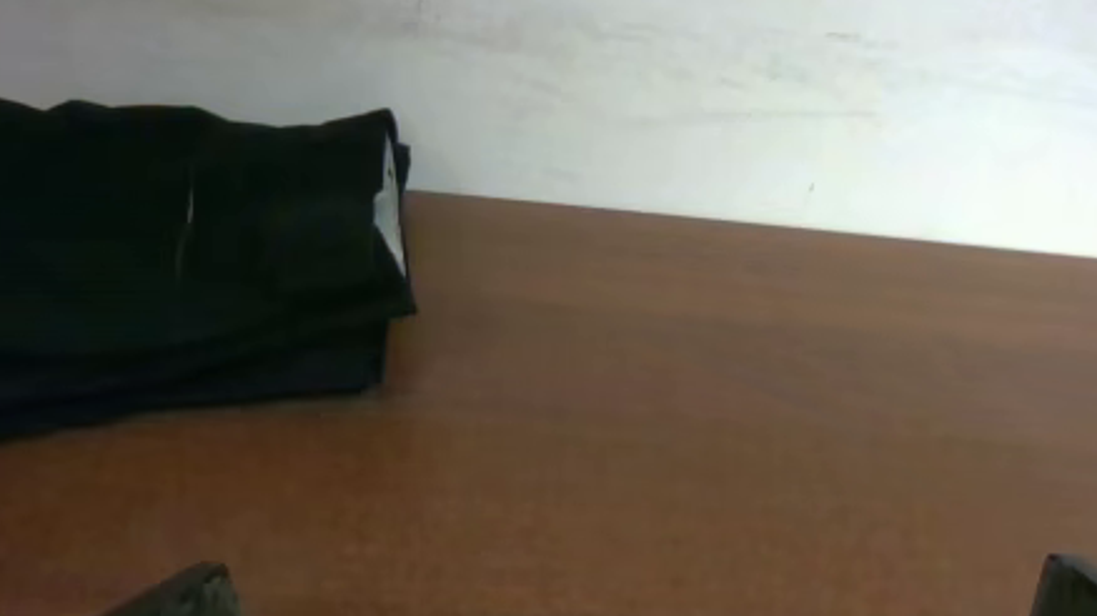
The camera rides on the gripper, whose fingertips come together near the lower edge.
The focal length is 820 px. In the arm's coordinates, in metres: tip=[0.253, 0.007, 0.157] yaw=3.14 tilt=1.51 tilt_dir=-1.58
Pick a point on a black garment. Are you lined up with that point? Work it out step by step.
Black garment: pixel (116, 261)
Where the gripper would land, going straight down: below the image
Gap right in the image ≈ -0.258 m
Gap up in the image ≈ 0.308 m
Image right, in the arm's axes = (cos(yaw), sin(yaw)) = (cos(3.14), sin(3.14)) = (-1.000, 0.002)
Image up, in the arm's axes = (-sin(yaw), cos(yaw)) = (-0.002, -1.000)
Move = gap right × image right + gap up × image up = -0.258 × (-1.000, 0.002) + 0.308 × (-0.002, -1.000) = (0.257, -0.309) m
New position = tip + move = (0.253, 0.007) + (0.257, -0.309) = (0.510, -0.302) m
Distance to move = √(0.257² + (-0.309)²) = 0.402 m
Lined up (within 0.02 m)? 0.402 ≥ 0.02, so no
